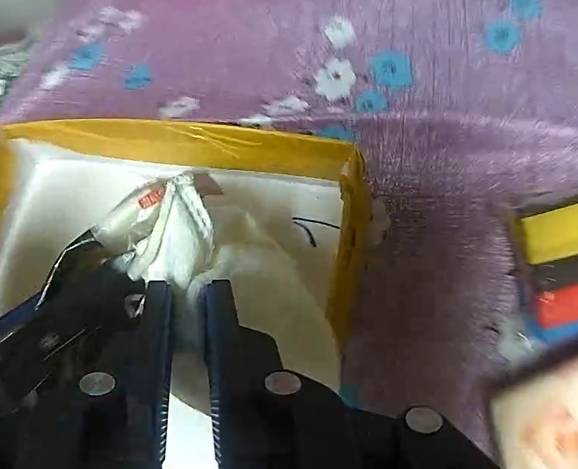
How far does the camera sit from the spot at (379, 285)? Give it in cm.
19.1 centimetres.
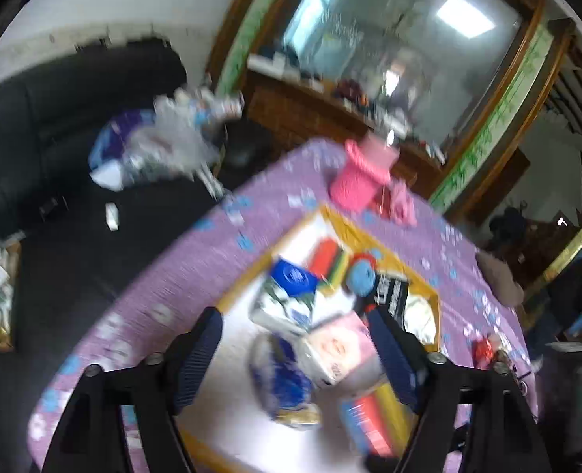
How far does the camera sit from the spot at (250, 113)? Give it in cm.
119.9 centimetres.
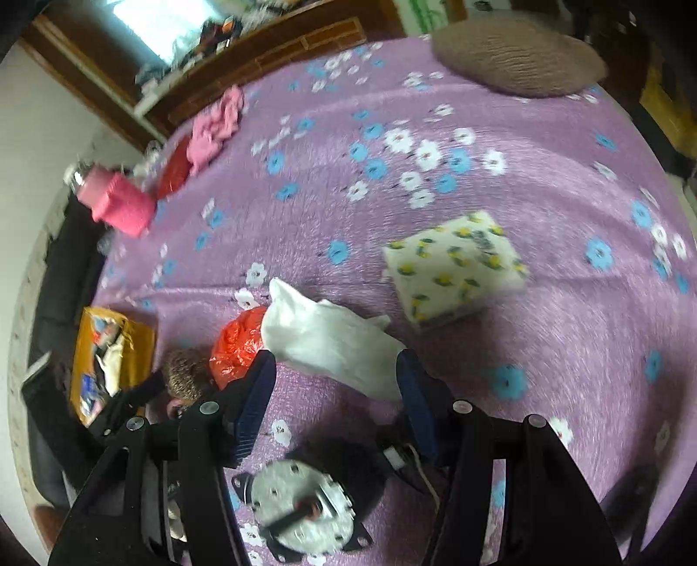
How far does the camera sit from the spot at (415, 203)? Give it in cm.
18.6 centimetres.
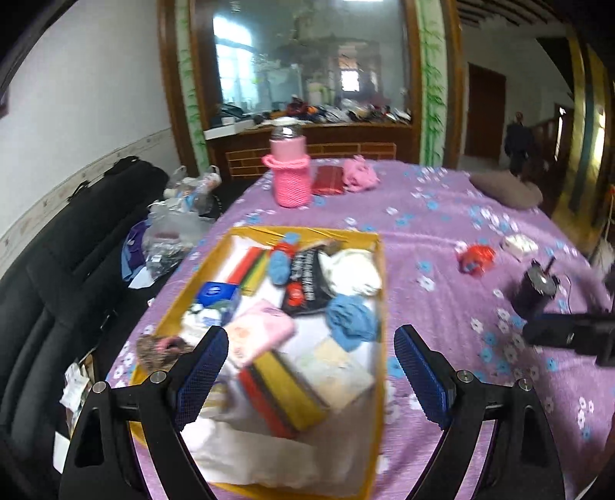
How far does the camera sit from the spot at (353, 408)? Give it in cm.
18.0 centimetres.
